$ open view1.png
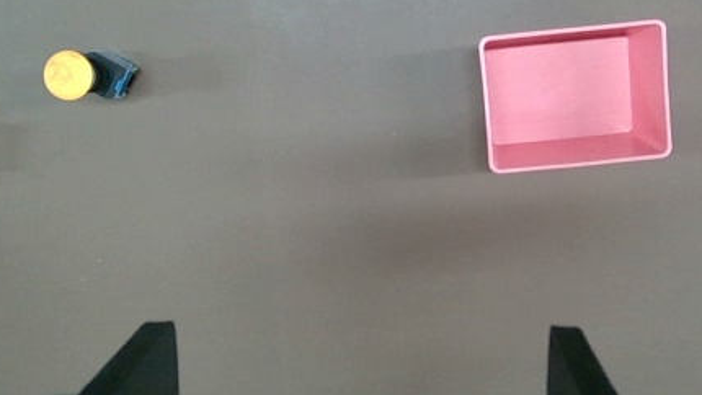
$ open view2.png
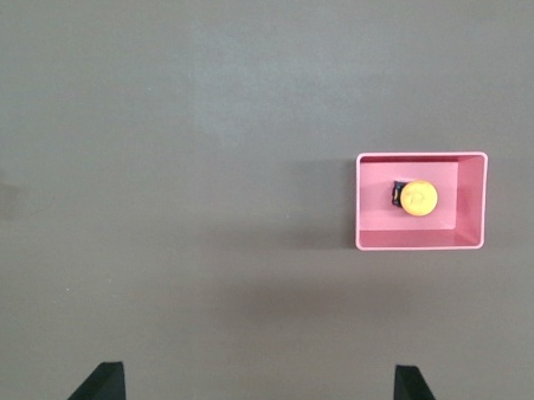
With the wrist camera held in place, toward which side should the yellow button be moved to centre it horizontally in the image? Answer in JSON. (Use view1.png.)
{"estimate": "right"}

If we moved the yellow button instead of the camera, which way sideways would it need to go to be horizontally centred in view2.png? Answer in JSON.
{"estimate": "left"}

